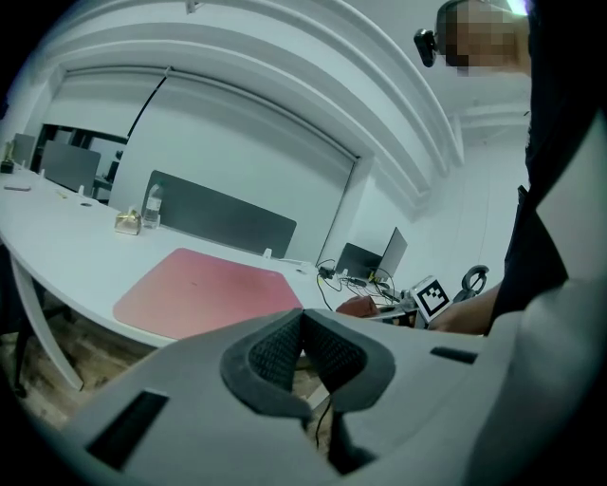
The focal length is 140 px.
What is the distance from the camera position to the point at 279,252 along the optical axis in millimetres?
822

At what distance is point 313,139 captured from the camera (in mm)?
1016

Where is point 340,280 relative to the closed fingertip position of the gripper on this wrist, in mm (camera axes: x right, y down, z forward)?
(237, 206, 800)

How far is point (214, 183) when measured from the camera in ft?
2.65

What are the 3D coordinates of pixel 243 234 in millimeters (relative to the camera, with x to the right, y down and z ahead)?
(-316, -34, 711)

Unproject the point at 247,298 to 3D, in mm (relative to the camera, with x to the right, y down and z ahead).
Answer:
(-155, 156, 359)

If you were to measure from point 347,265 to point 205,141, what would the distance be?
4.447 feet

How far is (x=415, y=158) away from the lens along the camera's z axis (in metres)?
1.16

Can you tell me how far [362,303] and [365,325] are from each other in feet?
0.74

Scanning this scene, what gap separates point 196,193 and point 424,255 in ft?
6.88

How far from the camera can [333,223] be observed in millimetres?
1254

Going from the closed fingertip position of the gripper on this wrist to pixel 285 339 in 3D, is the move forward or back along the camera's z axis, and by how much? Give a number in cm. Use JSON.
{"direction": "back", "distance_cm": 2.9}

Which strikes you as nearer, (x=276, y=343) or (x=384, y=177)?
(x=276, y=343)

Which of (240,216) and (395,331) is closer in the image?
(395,331)

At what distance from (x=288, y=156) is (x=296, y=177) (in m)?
0.17

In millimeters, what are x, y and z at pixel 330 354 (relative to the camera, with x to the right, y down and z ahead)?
(16, 70, 74)

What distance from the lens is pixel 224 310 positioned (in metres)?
0.28

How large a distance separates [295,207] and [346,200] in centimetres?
46.6

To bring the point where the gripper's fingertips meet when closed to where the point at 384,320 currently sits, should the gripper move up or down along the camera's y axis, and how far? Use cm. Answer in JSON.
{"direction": "down", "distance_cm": 10.0}

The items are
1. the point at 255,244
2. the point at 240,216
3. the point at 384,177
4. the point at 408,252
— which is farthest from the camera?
the point at 408,252

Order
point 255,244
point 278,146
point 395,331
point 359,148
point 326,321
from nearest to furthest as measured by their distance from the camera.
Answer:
point 395,331, point 326,321, point 255,244, point 278,146, point 359,148

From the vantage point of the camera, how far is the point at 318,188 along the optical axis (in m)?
1.12

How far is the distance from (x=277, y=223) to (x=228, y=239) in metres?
0.28

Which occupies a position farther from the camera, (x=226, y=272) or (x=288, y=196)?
(x=288, y=196)

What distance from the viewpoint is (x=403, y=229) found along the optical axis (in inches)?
58.92

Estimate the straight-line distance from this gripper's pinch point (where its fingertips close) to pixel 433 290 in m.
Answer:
0.25

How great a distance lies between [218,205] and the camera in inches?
24.53
